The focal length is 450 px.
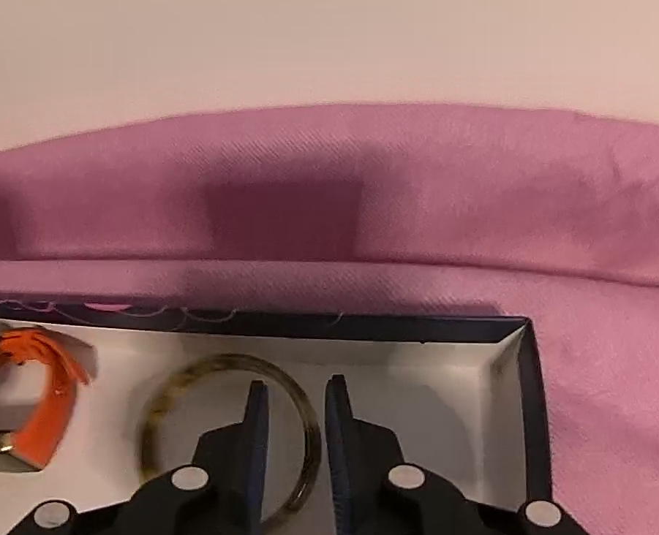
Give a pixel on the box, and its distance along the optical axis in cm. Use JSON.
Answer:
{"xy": [526, 400], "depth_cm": 11.7}

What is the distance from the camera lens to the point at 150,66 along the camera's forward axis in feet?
0.580

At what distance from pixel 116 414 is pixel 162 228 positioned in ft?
0.326

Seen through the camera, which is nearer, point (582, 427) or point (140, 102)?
point (582, 427)

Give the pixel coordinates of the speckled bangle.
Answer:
[175, 392]

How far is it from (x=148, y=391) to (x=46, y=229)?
140mm

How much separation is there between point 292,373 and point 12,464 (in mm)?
115

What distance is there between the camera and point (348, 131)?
179 mm

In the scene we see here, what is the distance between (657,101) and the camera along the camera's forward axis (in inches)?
6.07

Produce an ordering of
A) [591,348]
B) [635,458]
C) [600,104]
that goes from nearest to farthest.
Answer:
[635,458]
[591,348]
[600,104]

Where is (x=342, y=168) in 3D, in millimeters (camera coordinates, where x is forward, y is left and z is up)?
(184, -6, 41)

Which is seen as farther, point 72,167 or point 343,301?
point 72,167

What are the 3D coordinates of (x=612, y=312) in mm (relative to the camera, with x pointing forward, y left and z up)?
(143, -106, -16)

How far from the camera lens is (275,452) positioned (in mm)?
135

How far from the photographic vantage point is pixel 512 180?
0.175 metres

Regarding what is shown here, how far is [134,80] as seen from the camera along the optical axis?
0.183 metres

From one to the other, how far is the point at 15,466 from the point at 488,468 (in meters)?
0.170

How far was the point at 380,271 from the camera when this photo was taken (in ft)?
0.523

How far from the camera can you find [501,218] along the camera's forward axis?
186 mm
